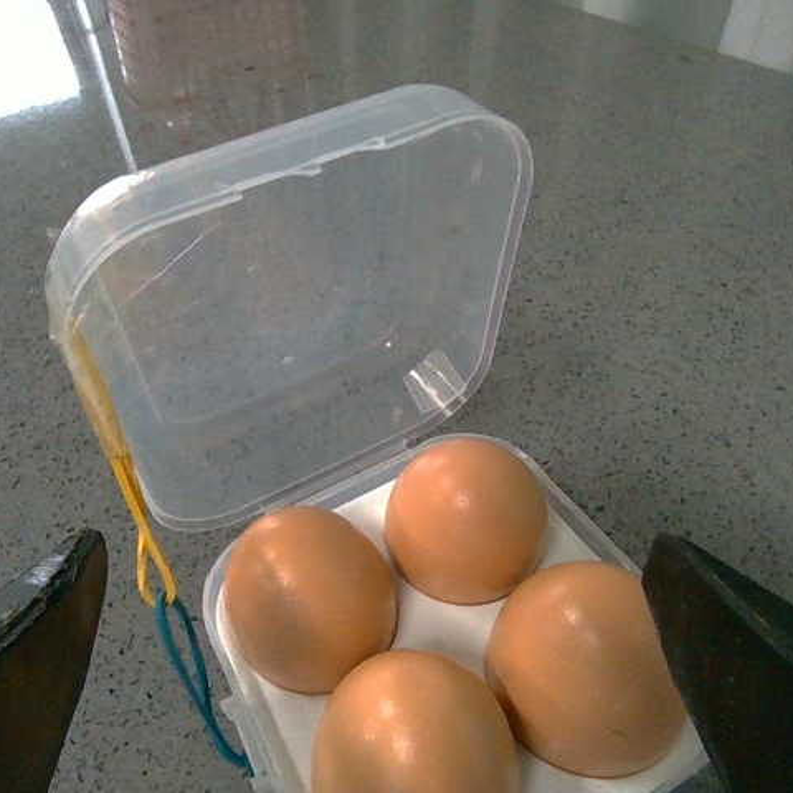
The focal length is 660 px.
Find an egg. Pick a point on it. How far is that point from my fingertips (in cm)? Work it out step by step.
Where the fingertips would meet: pixel (363, 551), depth ~ 10.0 cm
Egg: pixel (308, 593), depth ~ 14.7 cm
Forward = object depth - fingertip depth = 14.7 - 10.0 = 4.7 cm
Right of the fingertips ~ -0.9 cm
Down from the fingertips ~ 2.0 cm
Distance = sqrt(forward**2 + right**2 + down**2) = sqrt(4.7**2 + (-0.9)**2 + 2.0**2) = 5.2 cm
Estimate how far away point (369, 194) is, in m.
0.13
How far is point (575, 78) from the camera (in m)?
0.46
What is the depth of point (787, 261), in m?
0.29
